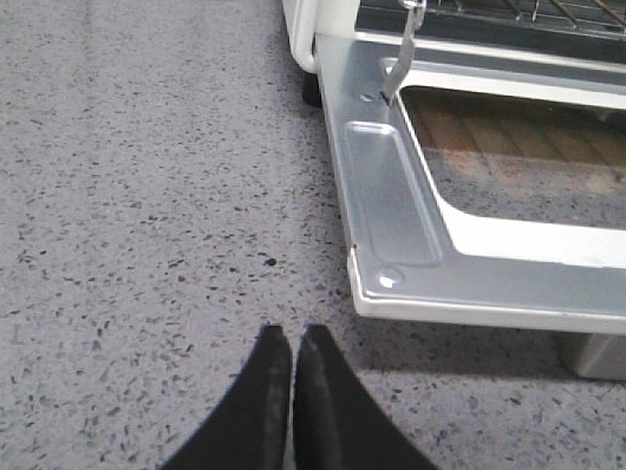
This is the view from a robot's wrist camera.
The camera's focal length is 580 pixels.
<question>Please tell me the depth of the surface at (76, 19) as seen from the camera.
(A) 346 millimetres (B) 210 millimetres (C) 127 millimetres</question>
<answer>A</answer>
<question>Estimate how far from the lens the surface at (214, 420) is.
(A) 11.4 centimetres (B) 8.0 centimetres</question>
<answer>B</answer>
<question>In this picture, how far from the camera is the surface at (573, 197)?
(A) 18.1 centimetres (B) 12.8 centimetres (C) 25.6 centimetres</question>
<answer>C</answer>
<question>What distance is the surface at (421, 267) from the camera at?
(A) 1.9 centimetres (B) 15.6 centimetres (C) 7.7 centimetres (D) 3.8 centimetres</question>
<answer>B</answer>
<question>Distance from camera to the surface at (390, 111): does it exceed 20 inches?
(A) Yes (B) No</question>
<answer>B</answer>
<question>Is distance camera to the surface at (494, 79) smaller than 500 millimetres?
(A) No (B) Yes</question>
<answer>B</answer>
